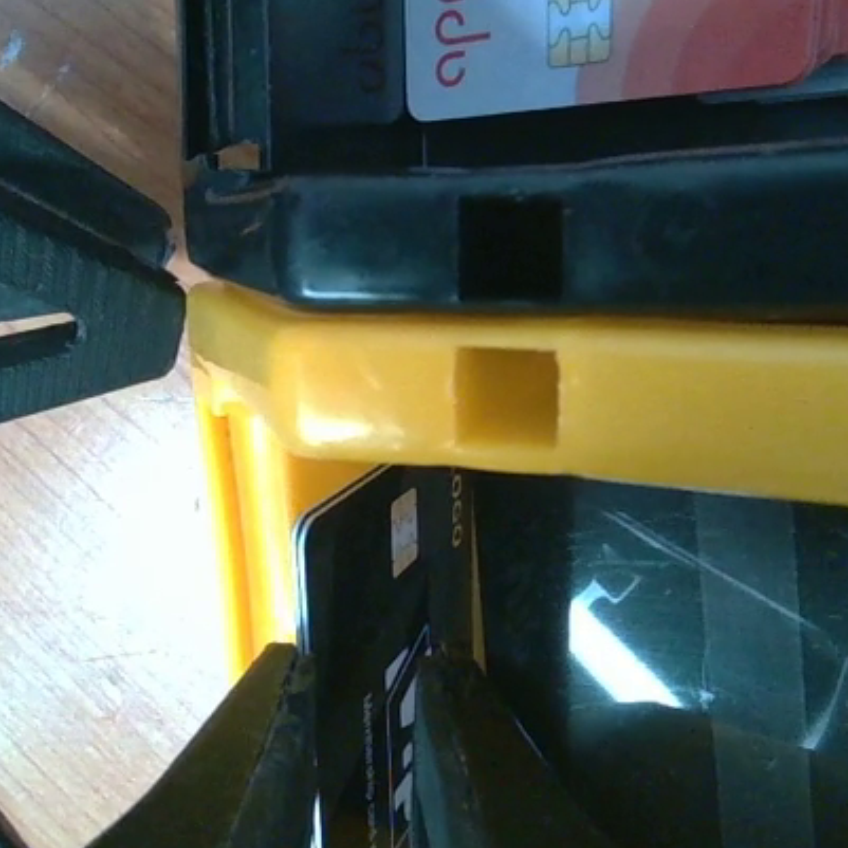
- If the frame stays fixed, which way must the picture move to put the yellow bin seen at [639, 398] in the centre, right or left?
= left
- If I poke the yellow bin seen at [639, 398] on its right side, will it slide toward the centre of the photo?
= yes
